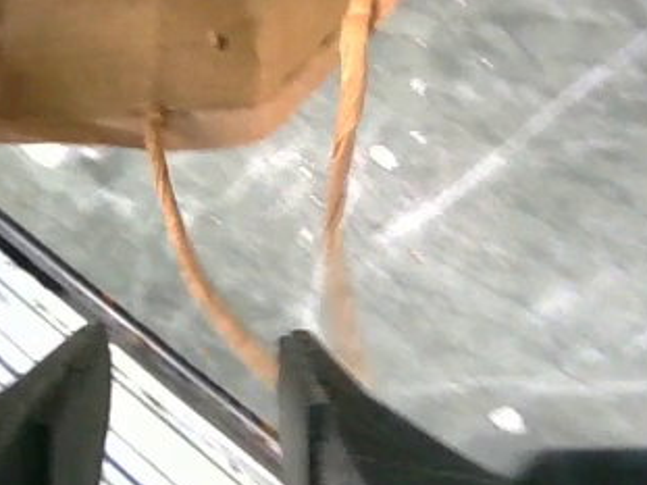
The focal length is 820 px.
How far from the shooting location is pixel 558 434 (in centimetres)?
30.2

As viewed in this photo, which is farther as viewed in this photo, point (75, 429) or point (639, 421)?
point (639, 421)

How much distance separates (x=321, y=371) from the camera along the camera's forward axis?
11.6 centimetres

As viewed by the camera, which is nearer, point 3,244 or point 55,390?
point 55,390

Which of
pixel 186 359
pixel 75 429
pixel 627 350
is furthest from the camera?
pixel 186 359

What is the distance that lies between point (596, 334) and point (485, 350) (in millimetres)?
39

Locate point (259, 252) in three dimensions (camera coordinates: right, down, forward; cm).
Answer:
(-2.8, 0.4, 34.3)

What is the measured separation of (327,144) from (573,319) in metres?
0.108

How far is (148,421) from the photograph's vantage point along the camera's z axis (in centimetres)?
39.6

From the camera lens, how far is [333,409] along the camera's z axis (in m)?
0.100

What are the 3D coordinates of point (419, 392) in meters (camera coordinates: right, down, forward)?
(0.036, 0.058, 0.324)

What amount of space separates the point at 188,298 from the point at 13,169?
4.71 inches

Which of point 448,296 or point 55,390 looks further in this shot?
point 448,296

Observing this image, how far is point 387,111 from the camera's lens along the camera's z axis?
30.1 centimetres

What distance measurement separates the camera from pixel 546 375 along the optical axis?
0.298m

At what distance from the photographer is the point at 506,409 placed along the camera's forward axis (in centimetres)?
30.8

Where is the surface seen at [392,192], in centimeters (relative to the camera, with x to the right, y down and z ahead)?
(2.5, -1.8, 30.8)

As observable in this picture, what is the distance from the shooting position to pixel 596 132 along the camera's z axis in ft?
0.888

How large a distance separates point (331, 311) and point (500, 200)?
0.272 ft

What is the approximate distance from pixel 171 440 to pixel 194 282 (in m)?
0.090

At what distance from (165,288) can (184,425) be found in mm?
68

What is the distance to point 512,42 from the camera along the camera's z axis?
0.275 m

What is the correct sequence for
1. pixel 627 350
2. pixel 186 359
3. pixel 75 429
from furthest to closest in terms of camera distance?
pixel 186 359 → pixel 627 350 → pixel 75 429
